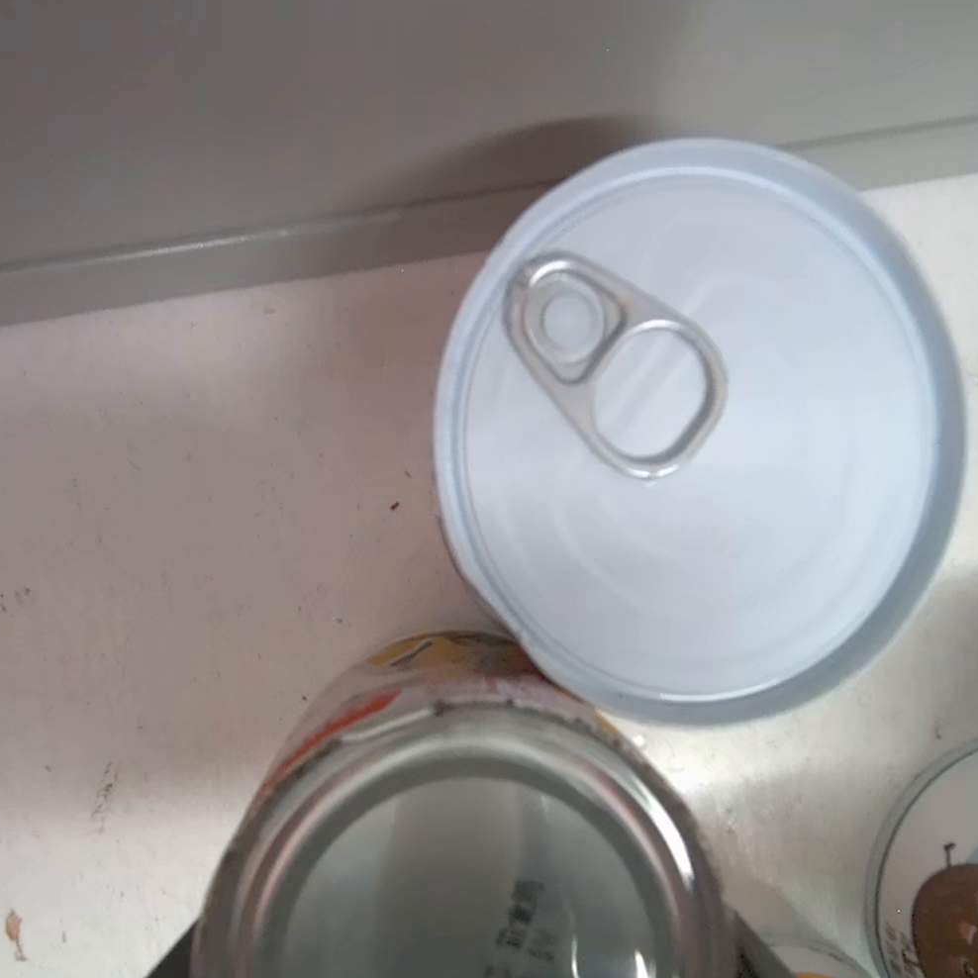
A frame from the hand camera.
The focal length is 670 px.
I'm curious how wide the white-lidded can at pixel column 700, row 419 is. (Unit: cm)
~7.5 cm
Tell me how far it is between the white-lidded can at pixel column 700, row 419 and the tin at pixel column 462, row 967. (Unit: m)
~0.073 m
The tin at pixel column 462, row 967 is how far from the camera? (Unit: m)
~0.079 m
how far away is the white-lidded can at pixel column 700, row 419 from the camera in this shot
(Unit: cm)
~9.3 cm
